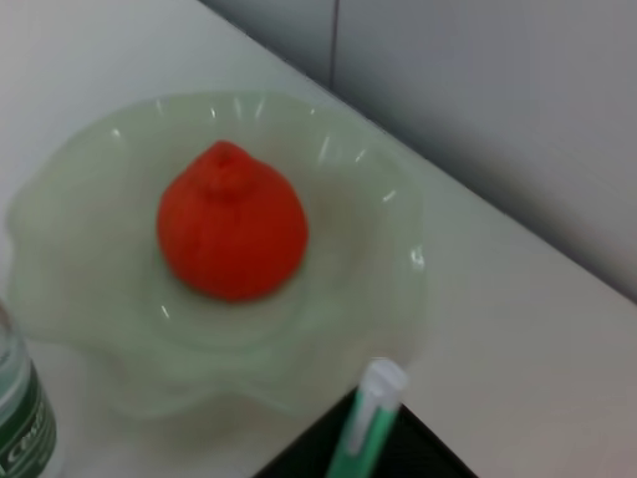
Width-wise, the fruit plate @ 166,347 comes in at 9.1 inches.
